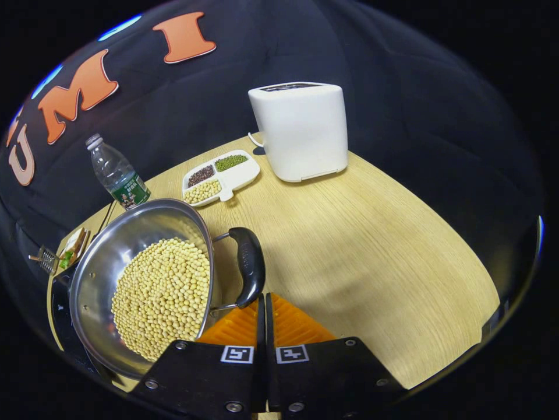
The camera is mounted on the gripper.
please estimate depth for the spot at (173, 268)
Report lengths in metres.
Around 0.207 m.
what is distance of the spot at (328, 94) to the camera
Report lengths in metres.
The spot at (328, 94) sits about 0.182 m away.
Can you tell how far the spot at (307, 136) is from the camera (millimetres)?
Roughly 223 mm from the viewpoint.
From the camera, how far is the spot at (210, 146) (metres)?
Its depth is about 0.559 m.
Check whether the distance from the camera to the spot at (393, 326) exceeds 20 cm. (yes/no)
No.
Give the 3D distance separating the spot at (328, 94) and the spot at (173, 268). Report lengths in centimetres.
~32.1 cm
